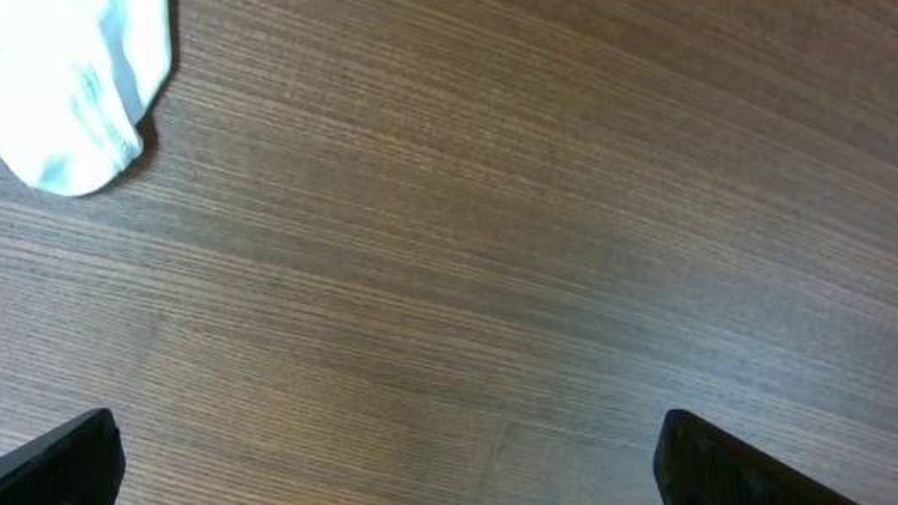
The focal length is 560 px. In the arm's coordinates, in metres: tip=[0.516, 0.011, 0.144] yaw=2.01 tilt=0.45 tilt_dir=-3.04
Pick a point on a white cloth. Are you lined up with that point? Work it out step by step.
White cloth: pixel (45, 52)
Spot straight below the gripper: (336, 306)
Error right in the image ≈ -0.113 m
Error up in the image ≈ 0.101 m
Image right, in the arm's axes = (cos(yaw), sin(yaw)) = (cos(2.01), sin(2.01)) = (-0.425, 0.905)
Image up, in the arm's axes = (-sin(yaw), cos(yaw)) = (-0.905, -0.425)
Move = error right × image right + error up × image up = -0.113 × (-0.425, 0.905) + 0.101 × (-0.905, -0.425) = (-0.043, -0.145) m
Goal = tip + move = (0.516, 0.011) + (-0.043, -0.145) = (0.473, -0.134) m
Distance to move = √((-0.043)² + (-0.145)²) = 0.151 m
Lined up (within 0.02 m)? 0.151 ≥ 0.02, so no
